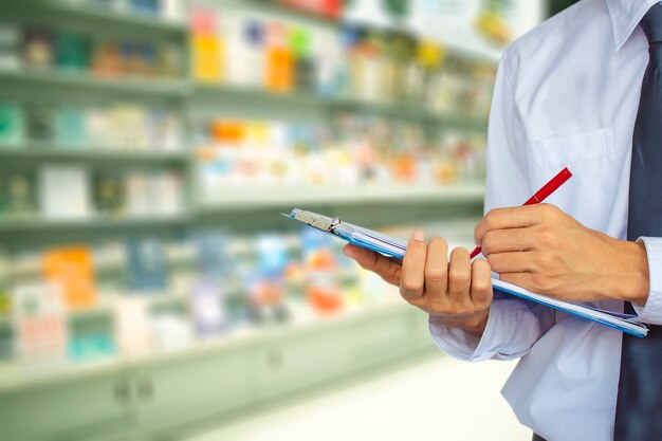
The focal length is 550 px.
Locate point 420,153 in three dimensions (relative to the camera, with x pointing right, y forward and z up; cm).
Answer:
(76, 466, 57)

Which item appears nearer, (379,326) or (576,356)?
(576,356)

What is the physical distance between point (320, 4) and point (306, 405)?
2.72 m

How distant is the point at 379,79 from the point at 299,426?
8.40 feet

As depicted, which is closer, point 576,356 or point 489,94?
point 576,356

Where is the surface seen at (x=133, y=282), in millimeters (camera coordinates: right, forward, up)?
(-1093, 3023, -346)

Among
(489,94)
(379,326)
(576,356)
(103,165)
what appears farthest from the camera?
(489,94)

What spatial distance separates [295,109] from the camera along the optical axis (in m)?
3.99

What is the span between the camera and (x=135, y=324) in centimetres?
291

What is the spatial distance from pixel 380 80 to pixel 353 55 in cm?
31

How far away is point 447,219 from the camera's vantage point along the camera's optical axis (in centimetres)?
555

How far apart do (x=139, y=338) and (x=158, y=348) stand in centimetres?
12

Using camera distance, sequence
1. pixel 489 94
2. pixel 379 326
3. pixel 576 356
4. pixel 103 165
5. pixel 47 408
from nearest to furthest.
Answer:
1. pixel 576 356
2. pixel 47 408
3. pixel 103 165
4. pixel 379 326
5. pixel 489 94

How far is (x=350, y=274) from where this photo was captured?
13.6 feet

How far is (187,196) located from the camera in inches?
128

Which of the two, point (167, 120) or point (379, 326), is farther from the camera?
point (379, 326)

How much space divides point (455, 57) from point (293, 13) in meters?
1.78

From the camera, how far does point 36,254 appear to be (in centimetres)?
287

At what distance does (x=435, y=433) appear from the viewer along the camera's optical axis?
10.2 feet

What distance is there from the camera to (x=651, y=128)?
78 cm

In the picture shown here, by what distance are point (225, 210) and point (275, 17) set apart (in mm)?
1381

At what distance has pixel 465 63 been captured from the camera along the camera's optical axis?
5105 millimetres

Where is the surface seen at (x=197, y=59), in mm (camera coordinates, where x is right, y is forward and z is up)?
(-780, 3182, 938)
